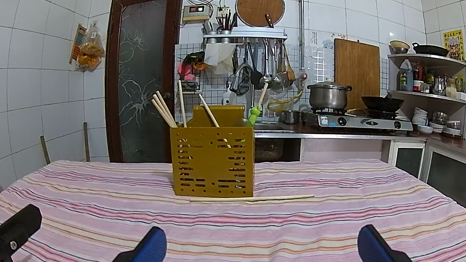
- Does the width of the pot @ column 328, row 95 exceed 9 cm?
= Yes.
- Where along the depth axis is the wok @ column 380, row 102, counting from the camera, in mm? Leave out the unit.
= 1376
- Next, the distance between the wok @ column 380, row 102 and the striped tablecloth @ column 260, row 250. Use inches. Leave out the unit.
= 57.0
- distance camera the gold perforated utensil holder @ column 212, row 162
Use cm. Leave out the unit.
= 40.9
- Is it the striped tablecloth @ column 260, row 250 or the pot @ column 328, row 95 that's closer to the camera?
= striped tablecloth
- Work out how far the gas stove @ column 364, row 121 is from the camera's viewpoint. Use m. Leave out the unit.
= 1.290
